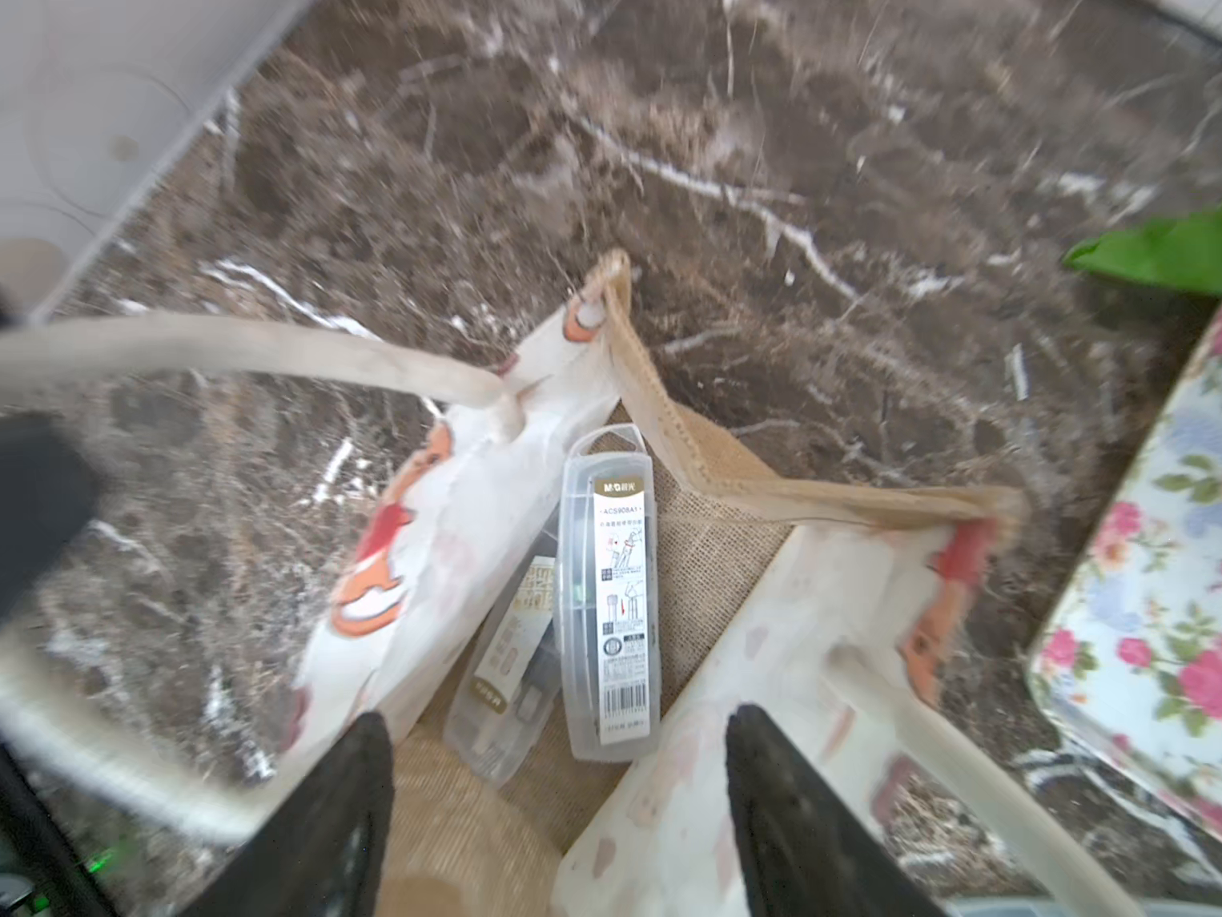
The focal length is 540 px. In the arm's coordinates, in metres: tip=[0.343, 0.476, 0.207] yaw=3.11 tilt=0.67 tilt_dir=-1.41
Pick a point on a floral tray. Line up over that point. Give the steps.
Floral tray: at (1178, 665)
Where the gripper would land: (610, 627)
Error right in the picture ≈ 0.251 m
Error up in the picture ≈ -0.014 m
Picture right, in the arm's axes = (cos(yaw), sin(yaw)) = (cos(3.11), sin(3.11)) = (-1.000, 0.032)
Picture up, in the arm's axes = (-sin(yaw), cos(yaw)) = (-0.032, -1.000)
Move = error right × picture right + error up × picture up = 0.251 × (-1.000, 0.032) + (-0.014) × (-0.032, -1.000) = (-0.251, 0.022) m
Goal = tip + move = (0.343, 0.476) + (-0.251, 0.022) = (0.092, 0.498) m
Length of the move = √((-0.251)² + 0.022²) = 0.252 m
Lined up already (within 0.02 m)? 0.252 ≥ 0.02, so no
